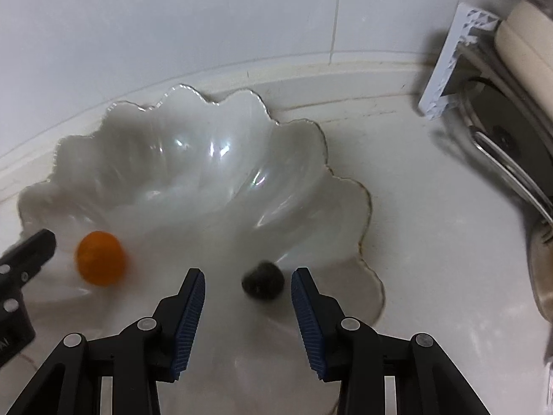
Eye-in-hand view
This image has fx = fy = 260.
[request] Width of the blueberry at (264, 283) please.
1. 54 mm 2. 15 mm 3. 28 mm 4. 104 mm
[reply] 3. 28 mm
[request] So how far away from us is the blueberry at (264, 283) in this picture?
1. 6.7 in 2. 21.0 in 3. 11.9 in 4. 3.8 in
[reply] 1. 6.7 in
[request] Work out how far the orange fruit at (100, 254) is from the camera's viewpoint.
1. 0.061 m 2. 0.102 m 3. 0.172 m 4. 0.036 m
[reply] 3. 0.172 m
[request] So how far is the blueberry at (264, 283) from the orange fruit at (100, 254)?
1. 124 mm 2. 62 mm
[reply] 1. 124 mm
